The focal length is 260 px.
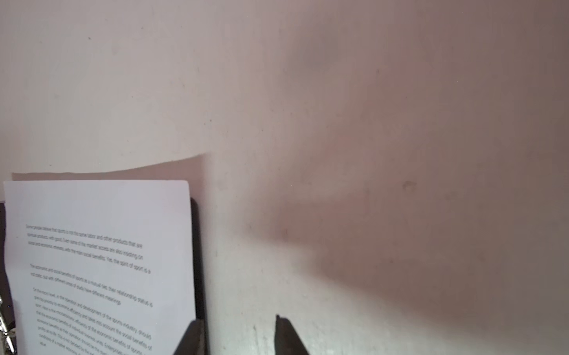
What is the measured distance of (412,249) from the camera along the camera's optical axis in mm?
103

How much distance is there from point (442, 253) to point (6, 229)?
32.4 cm

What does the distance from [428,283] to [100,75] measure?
19.7 cm

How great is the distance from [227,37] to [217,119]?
0.117ft

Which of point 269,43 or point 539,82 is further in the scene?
point 269,43

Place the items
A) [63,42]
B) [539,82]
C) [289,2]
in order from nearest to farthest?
[539,82]
[289,2]
[63,42]

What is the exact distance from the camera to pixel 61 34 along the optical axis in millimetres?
161

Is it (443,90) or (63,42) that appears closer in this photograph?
(443,90)

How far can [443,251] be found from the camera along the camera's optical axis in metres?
0.101

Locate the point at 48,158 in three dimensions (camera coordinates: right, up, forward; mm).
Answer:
(-183, 14, 174)

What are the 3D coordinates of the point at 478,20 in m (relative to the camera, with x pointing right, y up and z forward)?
(0.057, 0.045, 0.094)

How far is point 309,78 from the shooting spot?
0.363 feet

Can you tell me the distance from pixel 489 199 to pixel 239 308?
10.5cm

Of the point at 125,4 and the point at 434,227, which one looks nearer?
the point at 434,227

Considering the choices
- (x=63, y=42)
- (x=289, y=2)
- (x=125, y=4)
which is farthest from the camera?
(x=63, y=42)

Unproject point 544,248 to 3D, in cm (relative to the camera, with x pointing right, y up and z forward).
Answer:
(7.4, -2.0, 9.3)

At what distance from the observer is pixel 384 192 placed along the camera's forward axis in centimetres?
10.5

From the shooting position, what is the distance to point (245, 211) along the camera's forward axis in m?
0.123

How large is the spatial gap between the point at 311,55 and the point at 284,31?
1.6cm

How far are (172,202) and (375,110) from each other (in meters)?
0.104

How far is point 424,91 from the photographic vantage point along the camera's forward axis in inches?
3.91

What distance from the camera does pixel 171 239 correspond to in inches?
5.33

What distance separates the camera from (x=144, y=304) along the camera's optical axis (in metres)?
0.144
